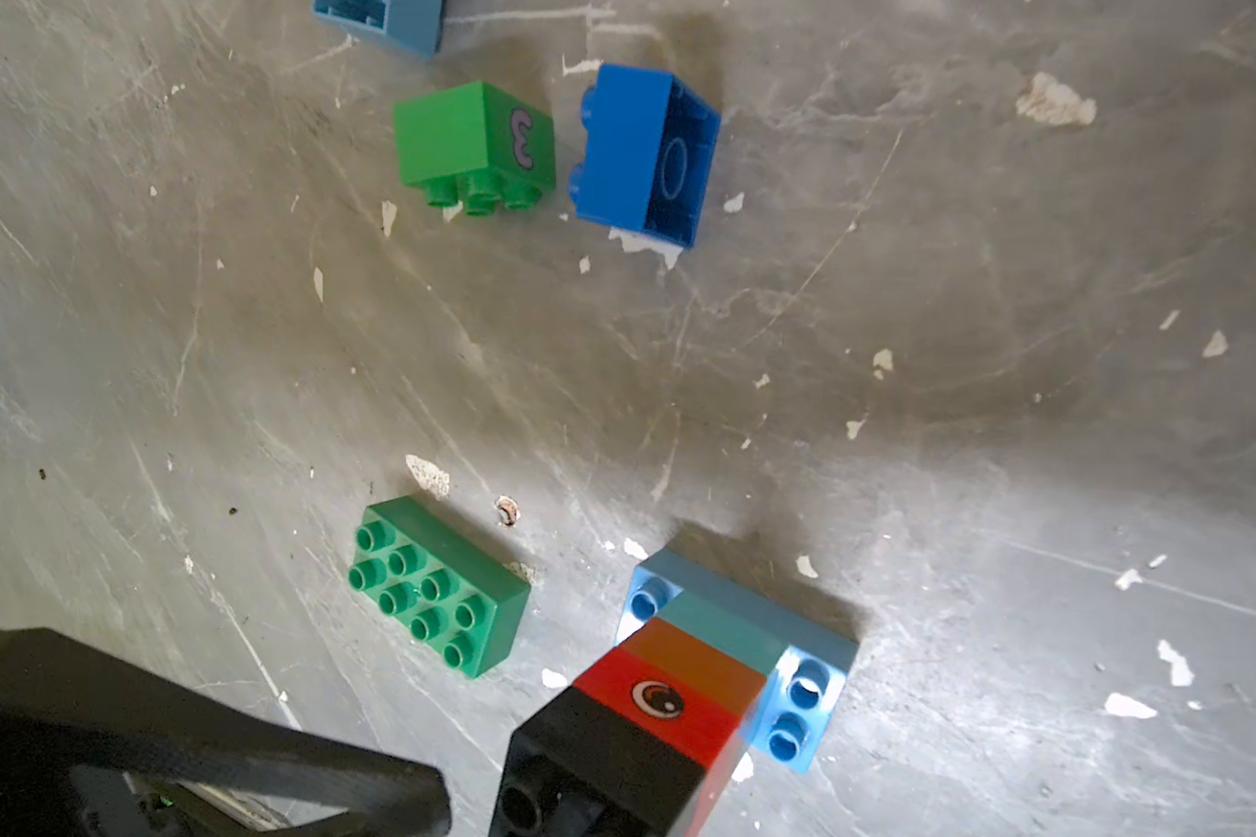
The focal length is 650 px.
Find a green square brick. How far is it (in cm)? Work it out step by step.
Position in the image: (433, 581)
Edge pixels: (404, 625), (467, 540)
Span in the image = sqrt((467 - 404)^2 + (625 - 540)^2) = 106 px
True span: about 3.6 cm
Depth = focal length * true span / span in the image = 650 * 3.6 / 106 = 22.1 cm
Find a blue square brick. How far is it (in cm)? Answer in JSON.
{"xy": [650, 123], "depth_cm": 15.0}
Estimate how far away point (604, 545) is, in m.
0.213
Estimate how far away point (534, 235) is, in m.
0.202
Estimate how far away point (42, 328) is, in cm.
34.7
